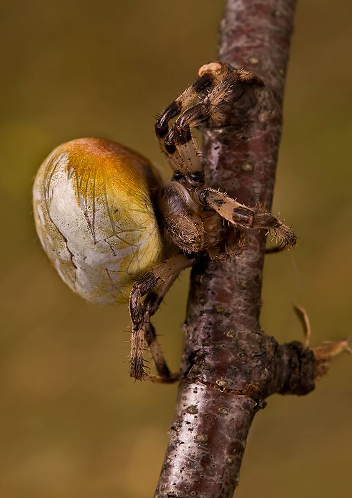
Input: Hey, how wide's the spider at (145,214)? Reply in plain English.
Output: The spider at (145,214): about 2.1 cm.
Input: How far from the knot on branch at (298,369) is the spider at (145,214)? Reply in plain English.
Output: I get 1.7 cm.
Input: How far is the spider at (145,214) from me, looking through this camera? Reply in plain English.
Output: Approximately 5.0 cm.
